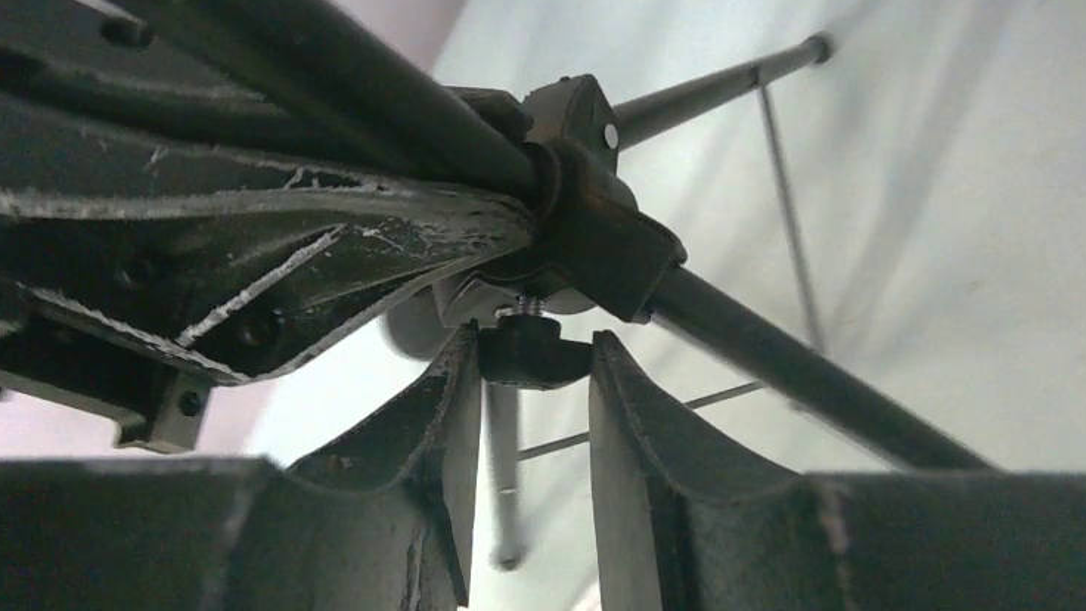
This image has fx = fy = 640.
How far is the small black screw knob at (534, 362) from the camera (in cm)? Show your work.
Actual span ≈ 1.6 cm
Edge pixels: (534, 316), (534, 388)
Apparent span = 388 − 316 = 72 px
Depth = focal length × actual span ÷ apparent span = 640 × 1.6 ÷ 72 = 14.2 cm
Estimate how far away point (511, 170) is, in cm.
12.8
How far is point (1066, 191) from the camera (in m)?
0.296
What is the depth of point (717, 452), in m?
0.080
